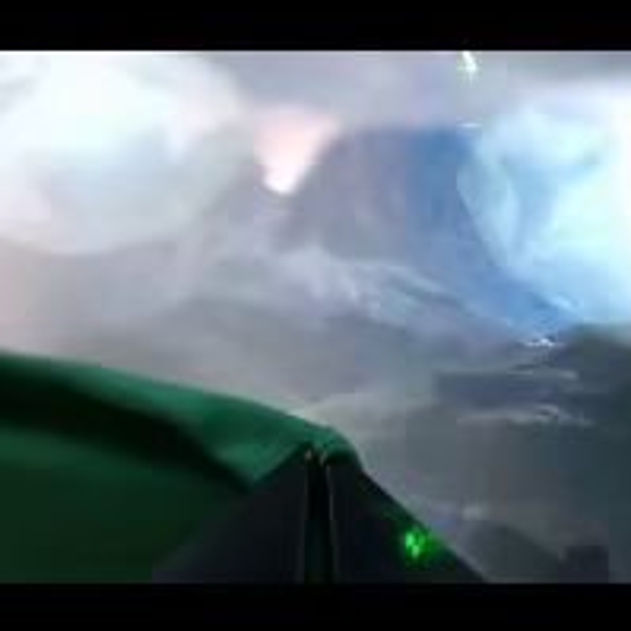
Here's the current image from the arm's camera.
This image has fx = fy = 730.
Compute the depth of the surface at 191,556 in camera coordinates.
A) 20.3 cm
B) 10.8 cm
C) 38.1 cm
B
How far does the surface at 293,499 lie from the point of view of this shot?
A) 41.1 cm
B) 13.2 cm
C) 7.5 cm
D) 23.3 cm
B
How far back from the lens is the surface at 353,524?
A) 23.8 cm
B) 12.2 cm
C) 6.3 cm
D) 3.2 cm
B
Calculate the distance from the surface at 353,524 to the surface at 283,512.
1.2 cm.
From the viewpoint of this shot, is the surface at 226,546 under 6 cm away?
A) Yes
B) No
B
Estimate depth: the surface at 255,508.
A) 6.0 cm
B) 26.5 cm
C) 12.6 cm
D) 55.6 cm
C
